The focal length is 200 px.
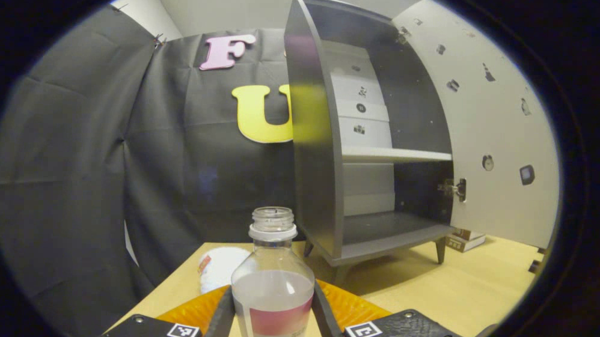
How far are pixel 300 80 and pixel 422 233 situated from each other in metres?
0.54

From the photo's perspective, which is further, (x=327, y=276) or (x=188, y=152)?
(x=188, y=152)

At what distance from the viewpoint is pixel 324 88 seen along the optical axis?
1.024 feet

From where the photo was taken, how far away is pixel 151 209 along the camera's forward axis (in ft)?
1.94

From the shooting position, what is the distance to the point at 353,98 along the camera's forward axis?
2.193 ft

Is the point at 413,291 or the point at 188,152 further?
the point at 188,152

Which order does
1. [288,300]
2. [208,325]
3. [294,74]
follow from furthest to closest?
[294,74] > [288,300] > [208,325]

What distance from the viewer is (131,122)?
1.969ft

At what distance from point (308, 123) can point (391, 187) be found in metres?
0.44

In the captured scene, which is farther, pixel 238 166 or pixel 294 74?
pixel 238 166

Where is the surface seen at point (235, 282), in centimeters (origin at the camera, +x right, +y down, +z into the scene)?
(-4.0, 8.5, 9.9)

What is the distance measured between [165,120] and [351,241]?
85.6 cm

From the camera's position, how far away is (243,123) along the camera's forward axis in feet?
2.47

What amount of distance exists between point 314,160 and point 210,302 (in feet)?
1.16

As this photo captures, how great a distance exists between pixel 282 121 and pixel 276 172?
24.9 cm

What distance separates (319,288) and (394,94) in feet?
2.51

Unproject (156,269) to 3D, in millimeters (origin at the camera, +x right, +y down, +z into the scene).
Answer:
(-621, 492, 548)

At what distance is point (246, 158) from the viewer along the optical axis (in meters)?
0.73

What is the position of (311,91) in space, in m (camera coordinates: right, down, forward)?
(0.030, -0.195, 0.395)

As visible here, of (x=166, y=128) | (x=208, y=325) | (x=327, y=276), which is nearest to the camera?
(x=208, y=325)

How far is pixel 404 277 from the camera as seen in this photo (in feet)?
1.21

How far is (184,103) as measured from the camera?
2.299ft

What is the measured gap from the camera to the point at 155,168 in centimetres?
62.5
